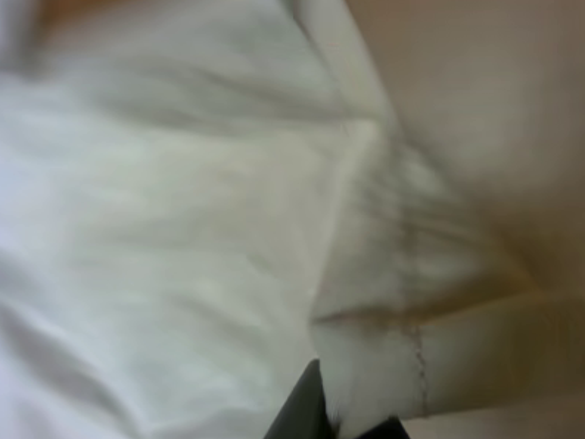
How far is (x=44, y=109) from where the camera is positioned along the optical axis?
25.7 centimetres

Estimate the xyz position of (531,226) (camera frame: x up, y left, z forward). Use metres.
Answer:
(-0.003, -0.094, 0.180)

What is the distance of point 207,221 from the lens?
0.750 feet

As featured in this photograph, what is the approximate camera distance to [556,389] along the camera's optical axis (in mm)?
181

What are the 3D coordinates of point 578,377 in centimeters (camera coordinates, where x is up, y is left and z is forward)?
(-6.2, -11.2, 17.7)

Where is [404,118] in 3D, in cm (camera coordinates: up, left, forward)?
(4.2, -4.7, 19.6)

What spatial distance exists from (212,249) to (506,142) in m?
0.138

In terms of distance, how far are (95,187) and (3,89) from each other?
0.079 meters

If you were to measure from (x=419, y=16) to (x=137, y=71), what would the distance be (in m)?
0.137

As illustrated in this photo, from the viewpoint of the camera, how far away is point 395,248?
0.198 m

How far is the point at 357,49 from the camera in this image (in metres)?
0.201

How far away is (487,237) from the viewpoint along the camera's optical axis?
0.186 m

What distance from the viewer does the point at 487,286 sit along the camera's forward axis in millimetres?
186

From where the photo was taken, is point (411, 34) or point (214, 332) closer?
point (411, 34)

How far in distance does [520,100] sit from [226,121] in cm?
12.7

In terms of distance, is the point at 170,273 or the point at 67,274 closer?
the point at 170,273

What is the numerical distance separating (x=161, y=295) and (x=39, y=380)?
8.9cm

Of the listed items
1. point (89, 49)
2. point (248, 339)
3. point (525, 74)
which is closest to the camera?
point (525, 74)

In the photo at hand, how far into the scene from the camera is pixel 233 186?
22.2 cm

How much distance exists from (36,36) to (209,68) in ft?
0.352

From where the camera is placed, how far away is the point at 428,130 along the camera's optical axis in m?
0.193

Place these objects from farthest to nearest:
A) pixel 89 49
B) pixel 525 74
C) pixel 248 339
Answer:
1. pixel 89 49
2. pixel 248 339
3. pixel 525 74
